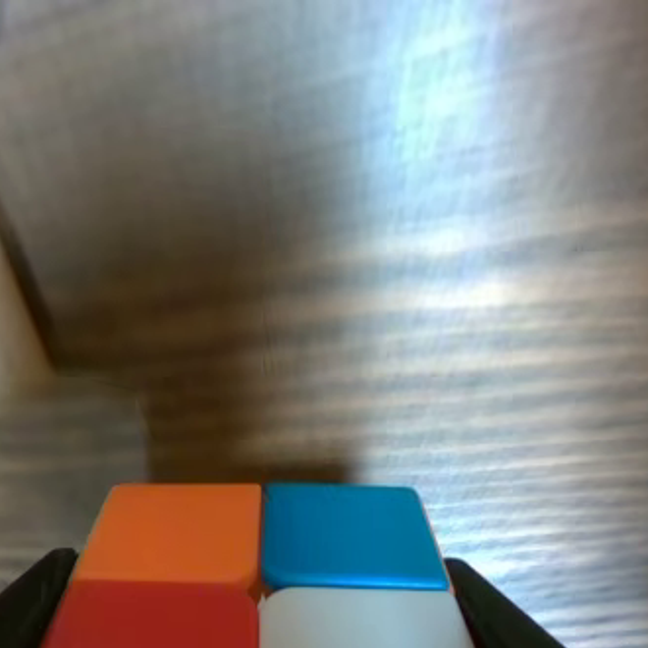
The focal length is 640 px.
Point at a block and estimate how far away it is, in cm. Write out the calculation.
Position in the image: (350, 539)
Edges: (264, 535), (433, 537)
Size in pixels = √((433 - 264)² + (537 - 535)²) = 169 px
True size ≈ 2.3 cm
Depth = focal length × true size / size in pixels = 640 × 2.3 / 169 = 8.7 cm
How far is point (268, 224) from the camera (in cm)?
11.6
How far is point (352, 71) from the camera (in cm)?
10.9
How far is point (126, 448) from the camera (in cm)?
12.7
